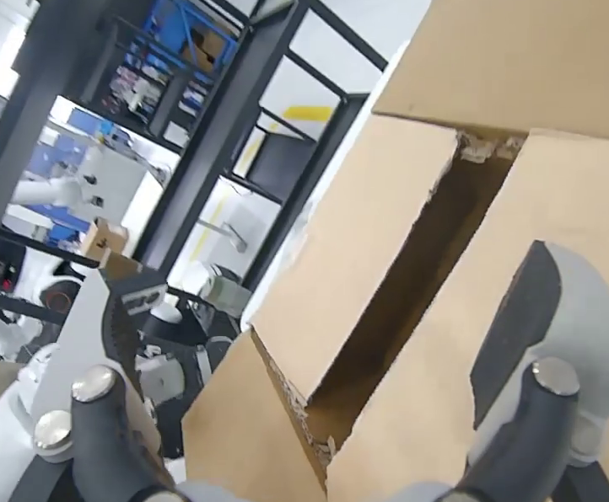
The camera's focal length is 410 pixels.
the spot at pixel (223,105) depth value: 95.7cm.
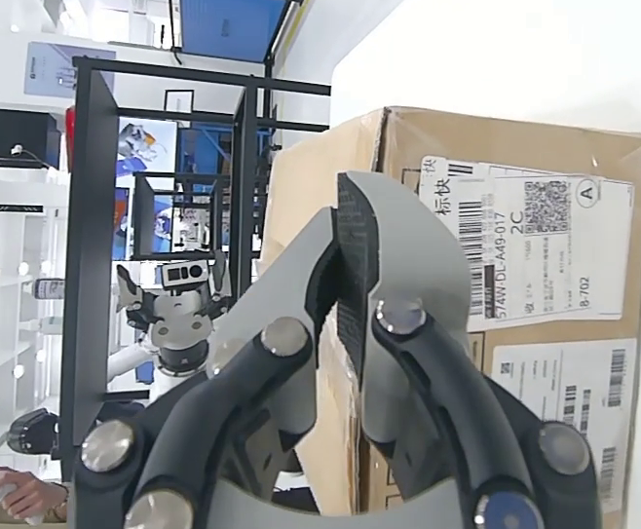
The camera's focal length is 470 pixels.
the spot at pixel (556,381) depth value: 23.9cm.
